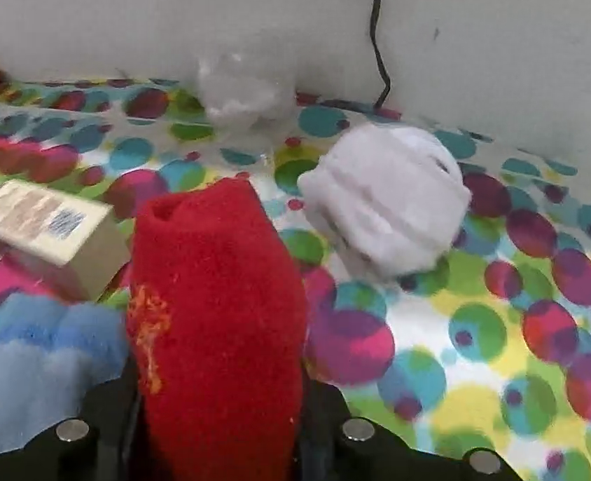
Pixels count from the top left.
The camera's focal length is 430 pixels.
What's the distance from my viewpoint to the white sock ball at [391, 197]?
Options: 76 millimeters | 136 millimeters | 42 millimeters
136 millimeters
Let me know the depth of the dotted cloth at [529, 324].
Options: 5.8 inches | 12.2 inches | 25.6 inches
5.8 inches
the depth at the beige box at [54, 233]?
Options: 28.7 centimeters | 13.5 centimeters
13.5 centimeters
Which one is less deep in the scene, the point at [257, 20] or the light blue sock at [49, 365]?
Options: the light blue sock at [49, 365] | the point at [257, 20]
the light blue sock at [49, 365]
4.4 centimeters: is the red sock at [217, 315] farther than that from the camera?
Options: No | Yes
Yes
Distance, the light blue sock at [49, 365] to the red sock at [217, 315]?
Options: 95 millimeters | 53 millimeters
53 millimeters
